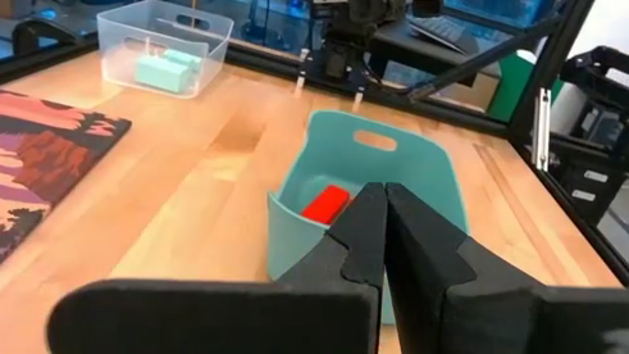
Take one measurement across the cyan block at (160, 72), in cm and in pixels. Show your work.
True size ≈ 7.1 cm
Opposite edges: (136, 66), (190, 81)
Size in pixels = √((190 - 136)² + (81 - 66)²) = 56 px
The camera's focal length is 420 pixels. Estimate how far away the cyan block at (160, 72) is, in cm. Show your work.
Distance = focal length × true size / size in pixels = 420 × 7.1 / 56 = 53.2 cm
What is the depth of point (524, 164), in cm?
71.4
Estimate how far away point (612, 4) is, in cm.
297.0
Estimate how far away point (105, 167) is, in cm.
38.7
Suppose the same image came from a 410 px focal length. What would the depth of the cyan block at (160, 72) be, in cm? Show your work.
Distance = focal length × true size / size in pixels = 410 × 7.1 / 56 = 52.0 cm
